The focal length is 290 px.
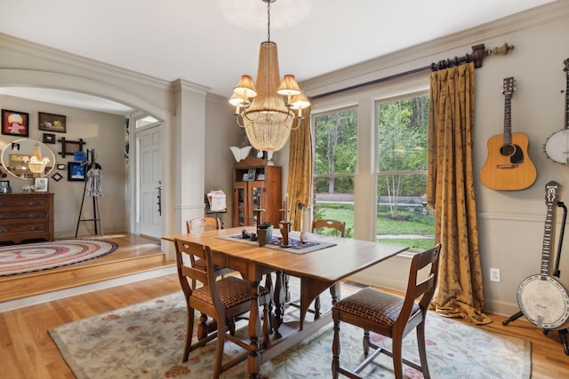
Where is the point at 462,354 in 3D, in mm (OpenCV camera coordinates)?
(1319, 1223, 2125)

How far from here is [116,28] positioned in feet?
9.11

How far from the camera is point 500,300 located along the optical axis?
2.74 m

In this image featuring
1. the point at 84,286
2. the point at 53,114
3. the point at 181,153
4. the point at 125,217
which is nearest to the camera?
the point at 84,286

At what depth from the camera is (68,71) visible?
334 centimetres

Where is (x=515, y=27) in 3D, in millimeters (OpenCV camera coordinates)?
(2113, -1490, 2631)

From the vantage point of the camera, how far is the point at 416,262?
1.45 meters

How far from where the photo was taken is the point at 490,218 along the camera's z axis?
2785 millimetres

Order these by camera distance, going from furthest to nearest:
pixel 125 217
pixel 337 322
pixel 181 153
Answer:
pixel 125 217, pixel 181 153, pixel 337 322

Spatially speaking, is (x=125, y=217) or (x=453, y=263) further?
(x=125, y=217)

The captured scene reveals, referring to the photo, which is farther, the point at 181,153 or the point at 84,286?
the point at 181,153

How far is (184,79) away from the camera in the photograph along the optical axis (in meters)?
4.11

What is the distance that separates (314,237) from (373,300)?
882 mm

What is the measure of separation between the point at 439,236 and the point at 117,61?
420cm

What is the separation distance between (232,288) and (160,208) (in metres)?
3.71

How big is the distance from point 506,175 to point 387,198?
48.6 inches

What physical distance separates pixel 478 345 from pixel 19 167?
6.93 m

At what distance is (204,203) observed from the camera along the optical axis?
4527mm

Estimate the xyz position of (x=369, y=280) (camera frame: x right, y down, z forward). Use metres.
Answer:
(1.07, 1.14, 3.62)

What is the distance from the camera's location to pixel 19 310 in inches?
112

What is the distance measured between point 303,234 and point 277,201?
7.00ft

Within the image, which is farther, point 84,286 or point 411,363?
point 84,286

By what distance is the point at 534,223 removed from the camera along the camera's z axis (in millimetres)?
2574
